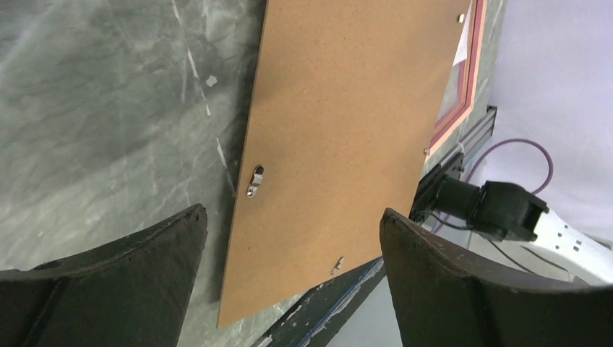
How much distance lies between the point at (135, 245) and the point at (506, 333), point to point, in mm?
About 95 millimeters.
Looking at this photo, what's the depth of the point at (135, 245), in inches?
About 3.6 inches.
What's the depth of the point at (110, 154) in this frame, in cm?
About 16.7 centimeters.
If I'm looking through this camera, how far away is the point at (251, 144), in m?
About 0.210 meters.
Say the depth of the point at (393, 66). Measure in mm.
About 302 millimeters.
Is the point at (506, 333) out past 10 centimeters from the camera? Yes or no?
No.
